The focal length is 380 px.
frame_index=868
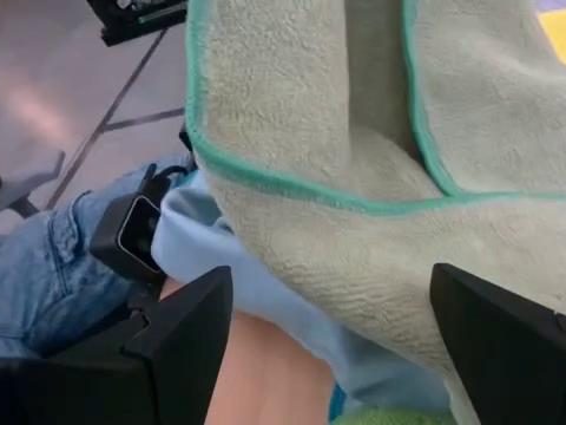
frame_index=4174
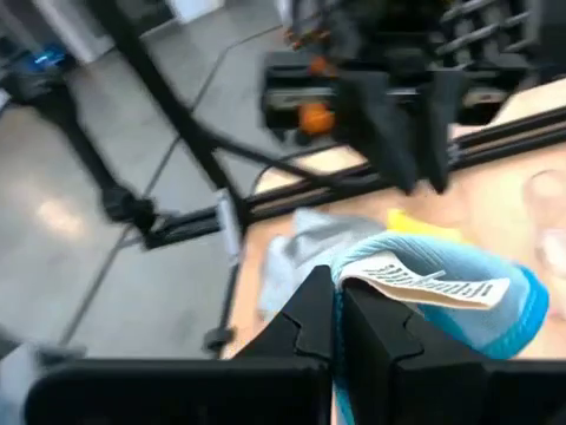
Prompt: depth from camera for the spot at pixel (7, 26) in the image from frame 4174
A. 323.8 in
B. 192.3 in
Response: B. 192.3 in

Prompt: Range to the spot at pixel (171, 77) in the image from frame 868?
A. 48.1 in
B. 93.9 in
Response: B. 93.9 in

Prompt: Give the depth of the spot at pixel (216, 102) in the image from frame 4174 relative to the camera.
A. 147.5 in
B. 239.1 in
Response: A. 147.5 in

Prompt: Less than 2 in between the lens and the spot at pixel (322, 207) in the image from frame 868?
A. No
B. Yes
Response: A. No

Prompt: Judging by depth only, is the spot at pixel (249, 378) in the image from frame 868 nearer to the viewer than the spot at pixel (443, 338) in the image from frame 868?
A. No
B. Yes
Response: A. No

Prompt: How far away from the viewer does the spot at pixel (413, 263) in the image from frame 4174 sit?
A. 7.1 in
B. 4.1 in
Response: B. 4.1 in

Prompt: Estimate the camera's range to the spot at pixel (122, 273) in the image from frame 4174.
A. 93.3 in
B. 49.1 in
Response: A. 93.3 in

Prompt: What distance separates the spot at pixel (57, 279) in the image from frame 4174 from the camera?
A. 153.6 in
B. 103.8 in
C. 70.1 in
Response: B. 103.8 in

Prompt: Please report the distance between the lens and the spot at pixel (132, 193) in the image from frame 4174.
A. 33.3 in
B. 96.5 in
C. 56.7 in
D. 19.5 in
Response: A. 33.3 in

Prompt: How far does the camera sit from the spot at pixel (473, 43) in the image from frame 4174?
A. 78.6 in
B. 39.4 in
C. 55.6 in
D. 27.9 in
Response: A. 78.6 in

